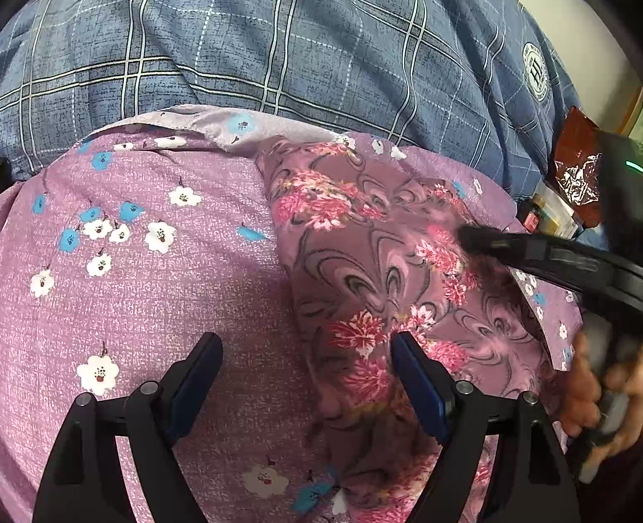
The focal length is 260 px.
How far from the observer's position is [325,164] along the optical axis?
16.7 centimetres

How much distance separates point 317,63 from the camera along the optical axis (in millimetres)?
189

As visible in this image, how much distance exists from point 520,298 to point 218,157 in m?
0.268

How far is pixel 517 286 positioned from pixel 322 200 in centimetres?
17.3

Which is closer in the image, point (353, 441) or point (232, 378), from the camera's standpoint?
point (353, 441)

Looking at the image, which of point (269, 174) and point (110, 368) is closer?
point (110, 368)

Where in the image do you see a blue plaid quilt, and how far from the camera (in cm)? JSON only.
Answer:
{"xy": [278, 48], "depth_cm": 16.8}

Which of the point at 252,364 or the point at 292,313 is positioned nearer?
the point at 252,364

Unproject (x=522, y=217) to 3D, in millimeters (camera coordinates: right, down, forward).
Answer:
(427, -94, 413)

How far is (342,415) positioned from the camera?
0.294 feet

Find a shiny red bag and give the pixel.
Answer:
(577, 177)

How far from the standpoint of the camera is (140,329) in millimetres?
107

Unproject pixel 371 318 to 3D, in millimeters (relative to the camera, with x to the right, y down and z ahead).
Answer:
(22, 25, 109)

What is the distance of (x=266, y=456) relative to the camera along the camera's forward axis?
0.093m

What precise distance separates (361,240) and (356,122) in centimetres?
17.7

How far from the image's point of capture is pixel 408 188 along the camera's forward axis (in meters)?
0.191

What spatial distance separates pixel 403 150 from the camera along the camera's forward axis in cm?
25.2

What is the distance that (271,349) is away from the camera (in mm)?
126
